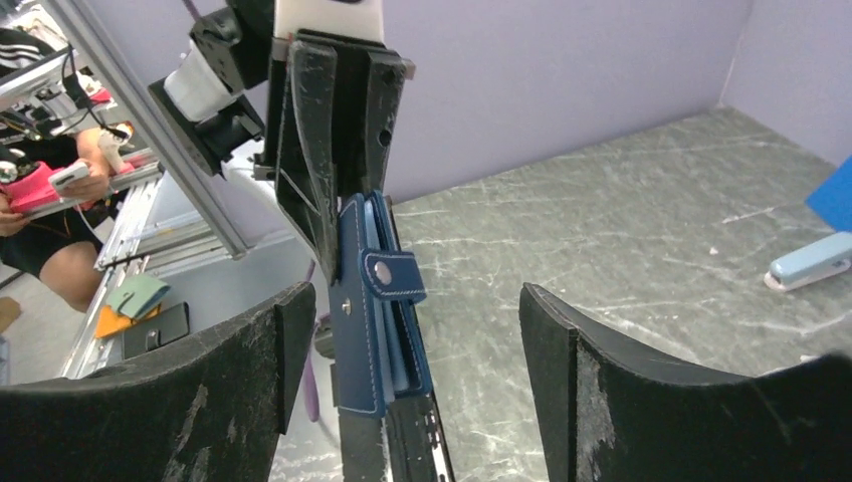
> How far is it, along the gripper's heading, from the fingertips to the card holder at column 377, row 291? Answer in a sentence.
I'd say 25 mm.
> how much to nudge the hand left or right for the card holder at column 377, row 291
Tell me briefly.
Approximately 19 mm left.
